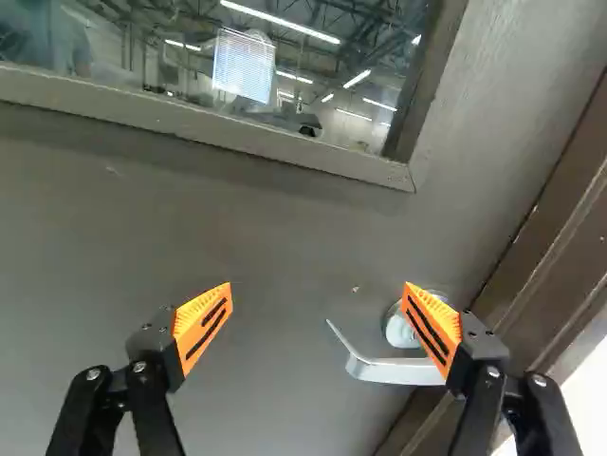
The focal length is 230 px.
**Which one's further back, the surface at column 447, row 53 or the surface at column 558, row 171? Use a full sentence.**
Out of the surface at column 447, row 53 and the surface at column 558, row 171, the one further from the camera is the surface at column 558, row 171.

**Which one's further back, the surface at column 515, row 152 or the surface at column 287, row 399? Use a full sentence.**
Out of the surface at column 515, row 152 and the surface at column 287, row 399, the one further from the camera is the surface at column 287, row 399.

**Which one's further back, the surface at column 268, row 335 or the silver lever handle at column 394, row 370? Use a full sentence.**
Out of the surface at column 268, row 335 and the silver lever handle at column 394, row 370, the one further from the camera is the surface at column 268, row 335.

